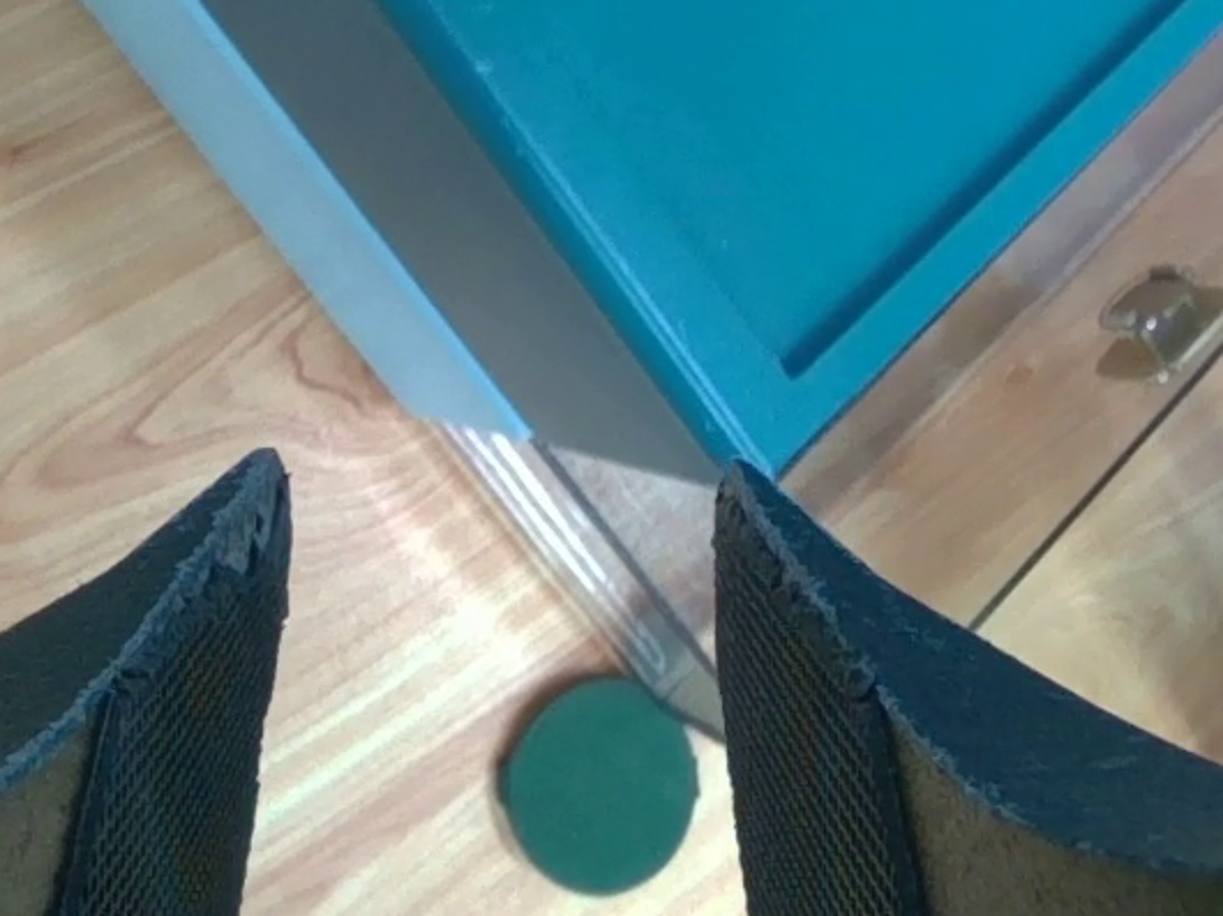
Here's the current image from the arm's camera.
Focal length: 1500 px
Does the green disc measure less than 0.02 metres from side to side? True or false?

false

